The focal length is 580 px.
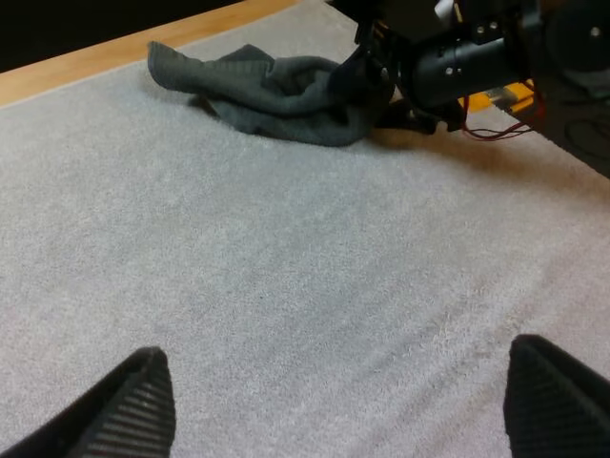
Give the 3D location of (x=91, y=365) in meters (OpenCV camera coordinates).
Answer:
(-0.162, 0.090, 0.419)

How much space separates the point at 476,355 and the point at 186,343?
22.9 cm

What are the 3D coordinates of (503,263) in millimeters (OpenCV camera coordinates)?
(171, 22, 536)

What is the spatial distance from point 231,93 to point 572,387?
21.73 inches

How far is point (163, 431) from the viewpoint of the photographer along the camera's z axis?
0.097m

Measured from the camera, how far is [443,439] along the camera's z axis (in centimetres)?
41.9

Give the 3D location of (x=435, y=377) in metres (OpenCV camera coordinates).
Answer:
(0.090, 0.106, 0.450)

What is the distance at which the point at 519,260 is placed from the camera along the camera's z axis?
54.1cm

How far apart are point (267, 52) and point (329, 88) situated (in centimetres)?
16.7

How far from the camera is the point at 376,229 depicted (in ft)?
1.784

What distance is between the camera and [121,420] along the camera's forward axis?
0.081 metres

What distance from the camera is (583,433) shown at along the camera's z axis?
3.04 inches

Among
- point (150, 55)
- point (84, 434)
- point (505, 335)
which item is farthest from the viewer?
point (150, 55)

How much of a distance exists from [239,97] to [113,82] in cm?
14.5

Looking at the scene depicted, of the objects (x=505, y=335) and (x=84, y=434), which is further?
(x=505, y=335)

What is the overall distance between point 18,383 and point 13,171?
0.696 feet

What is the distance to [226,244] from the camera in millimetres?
508

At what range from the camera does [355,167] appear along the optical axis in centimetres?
59.6

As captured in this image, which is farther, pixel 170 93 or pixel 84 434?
pixel 170 93

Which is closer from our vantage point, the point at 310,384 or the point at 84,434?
the point at 84,434

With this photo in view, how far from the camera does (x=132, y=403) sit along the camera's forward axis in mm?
85

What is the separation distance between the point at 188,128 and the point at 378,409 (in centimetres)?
34.4

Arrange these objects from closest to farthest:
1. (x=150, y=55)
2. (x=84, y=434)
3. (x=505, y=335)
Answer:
(x=84, y=434) → (x=505, y=335) → (x=150, y=55)
